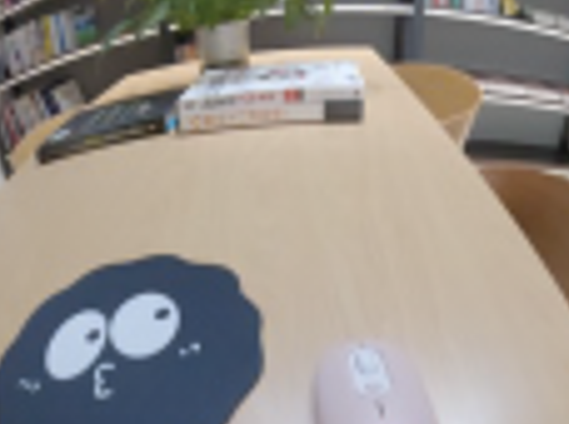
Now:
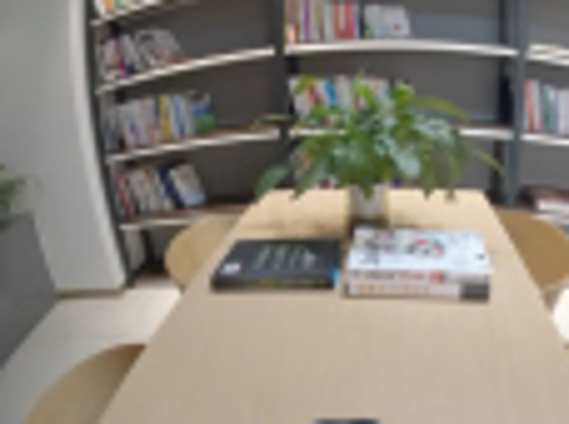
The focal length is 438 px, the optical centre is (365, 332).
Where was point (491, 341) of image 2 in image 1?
[361, 157]
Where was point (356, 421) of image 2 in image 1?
[146, 260]
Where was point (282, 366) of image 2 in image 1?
[78, 216]
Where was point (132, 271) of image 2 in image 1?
hidden
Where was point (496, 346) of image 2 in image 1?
[368, 162]
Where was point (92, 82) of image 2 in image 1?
out of view
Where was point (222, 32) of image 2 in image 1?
out of view
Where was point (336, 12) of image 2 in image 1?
out of view
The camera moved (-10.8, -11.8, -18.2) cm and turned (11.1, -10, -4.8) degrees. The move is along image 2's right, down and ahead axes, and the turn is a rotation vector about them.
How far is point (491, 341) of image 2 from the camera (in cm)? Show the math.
In image 1: (361, 157)
Lens distortion: too large to triangulate
Depth by eye ≈ 68.5 cm
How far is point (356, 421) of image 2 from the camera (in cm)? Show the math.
In image 1: (146, 260)
Lens distortion: too large to triangulate
Depth by eye ≈ 54.7 cm
